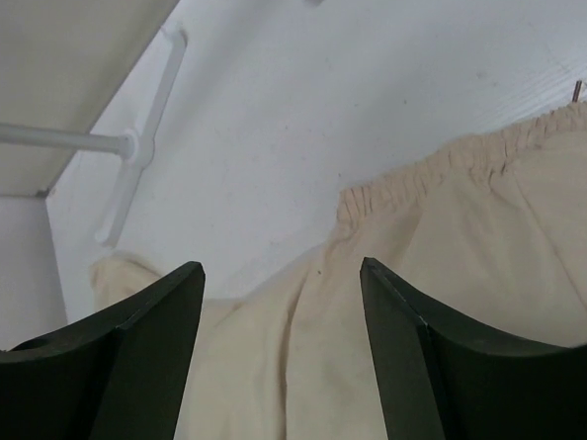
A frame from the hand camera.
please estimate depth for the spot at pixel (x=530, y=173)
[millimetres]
263mm
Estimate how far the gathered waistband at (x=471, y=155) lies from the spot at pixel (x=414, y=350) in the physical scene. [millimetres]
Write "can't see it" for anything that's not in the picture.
245mm
